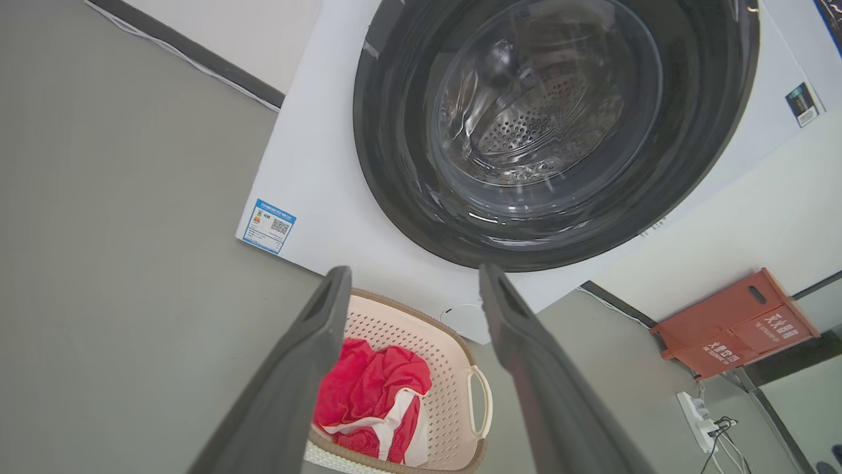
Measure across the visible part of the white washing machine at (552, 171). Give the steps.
True span ≈ 76.7 cm
Edges: (258, 171), (747, 171)
Span in the image = 747 − 258 = 489 px
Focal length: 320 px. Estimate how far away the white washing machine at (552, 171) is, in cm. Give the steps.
Distance = focal length × true span / span in the image = 320 × 76.7 / 489 = 50.2 cm
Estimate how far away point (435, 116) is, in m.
0.456
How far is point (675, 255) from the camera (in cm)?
148.4
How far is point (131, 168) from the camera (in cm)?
60.9
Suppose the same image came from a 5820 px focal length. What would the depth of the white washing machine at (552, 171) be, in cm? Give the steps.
Distance = focal length × true span / span in the image = 5820 × 76.7 / 489 = 912.9 cm
